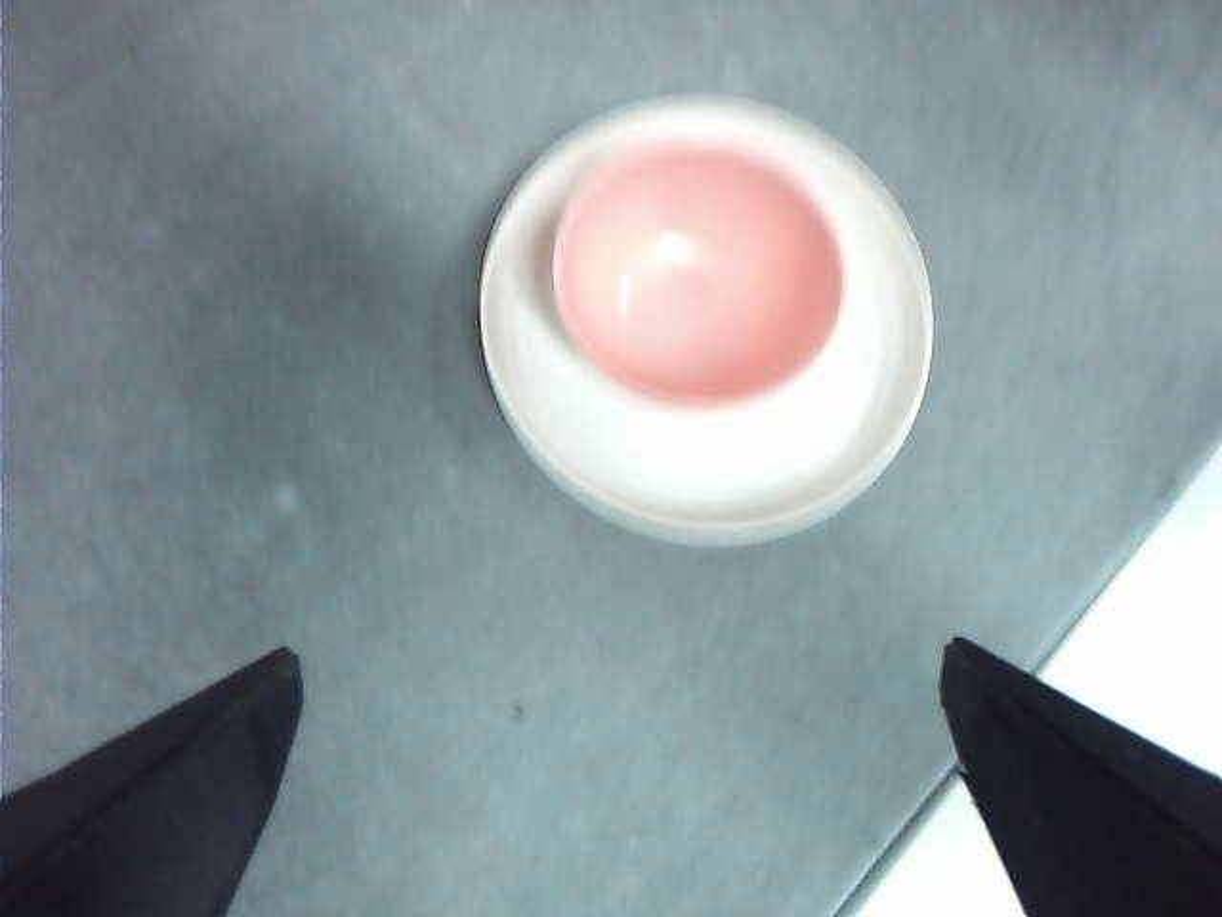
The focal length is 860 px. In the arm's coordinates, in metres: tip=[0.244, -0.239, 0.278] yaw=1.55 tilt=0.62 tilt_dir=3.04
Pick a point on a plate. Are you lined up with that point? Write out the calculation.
Plate: pixel (764, 480)
Where the gripper would land if lowered straight down: (595, 680)
Error right in the image ≈ 0.075 m
Error up in the image ≈ 0.087 m
Image right, in the arm's axes = (cos(yaw), sin(yaw)) = (cos(1.55), sin(1.55)) = (0.021, 1.000)
Image up, in the arm's axes = (-sin(yaw), cos(yaw)) = (-1.000, 0.021)
Move = error right * image right + error up * image up = 0.075 * (0.021, 1.000) + 0.087 * (-1.000, 0.021) = (-0.085, 0.077) m
New position = tip + move = (0.244, -0.239) + (-0.085, 0.077) = (0.159, -0.162) m
Length of the move = sqrt((-0.085)^2 + 0.077^2) = 0.115 m
Lined up (within 0.02 m)? 0.115 >= 0.02, so no
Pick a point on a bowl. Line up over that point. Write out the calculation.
Bowl: pixel (697, 268)
Where the gripper would land if lowered straight down: (595, 680)
Error right in the image ≈ 0.046 m
Error up in the image ≈ 0.187 m
Image right, in the arm's axes = (cos(yaw), sin(yaw)) = (cos(1.55), sin(1.55)) = (0.021, 1.000)
Image up, in the arm's axes = (-sin(yaw), cos(yaw)) = (-1.000, 0.021)
Move = error right * image right + error up * image up = 0.046 * (0.021, 1.000) + 0.187 * (-1.000, 0.021) = (-0.186, 0.050) m
New position = tip + move = (0.244, -0.239) + (-0.186, 0.050) = (0.058, -0.189) m
Length of the move = sqrt((-0.186)^2 + 0.050^2) = 0.193 m
Already lined up (within 0.02 m)? 0.193 >= 0.02, so no
